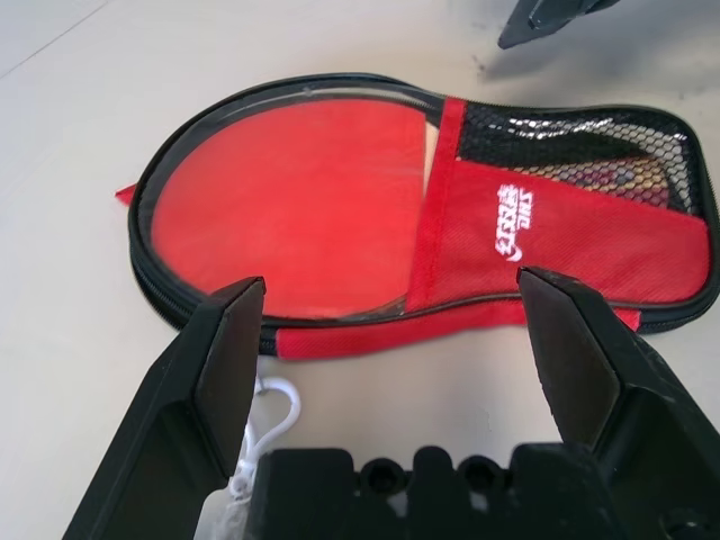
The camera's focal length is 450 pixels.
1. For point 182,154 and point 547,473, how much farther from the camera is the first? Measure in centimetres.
about 18.9cm
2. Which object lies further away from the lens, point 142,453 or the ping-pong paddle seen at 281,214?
the ping-pong paddle seen at 281,214
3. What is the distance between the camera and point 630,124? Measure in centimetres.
about 21.8cm
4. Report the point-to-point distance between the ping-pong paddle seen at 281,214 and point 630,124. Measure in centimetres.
about 17.9cm
